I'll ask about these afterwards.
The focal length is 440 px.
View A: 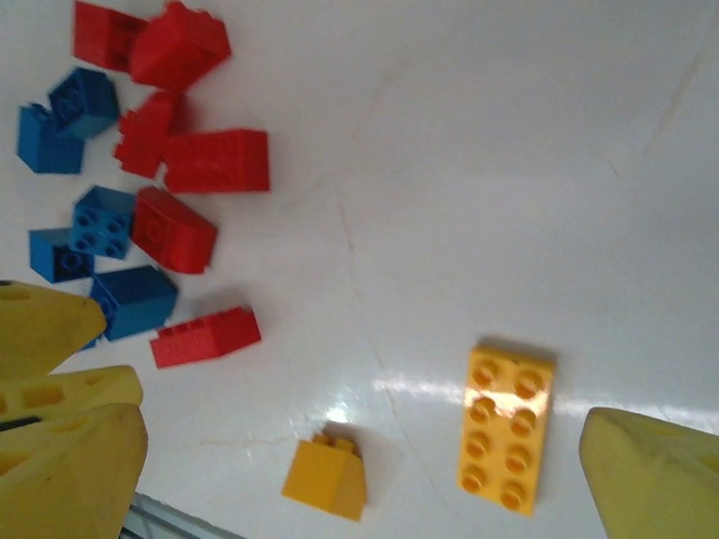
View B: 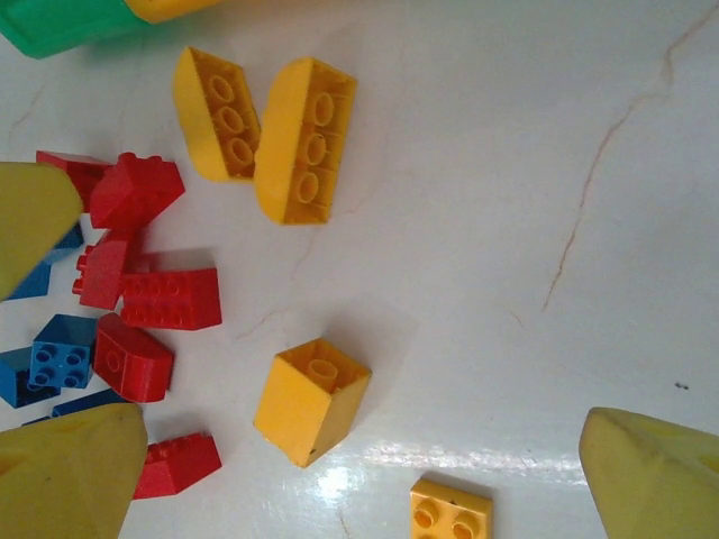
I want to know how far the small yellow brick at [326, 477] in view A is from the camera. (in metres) 0.215 meters.
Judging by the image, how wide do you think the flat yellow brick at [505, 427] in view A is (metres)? 0.032 meters.
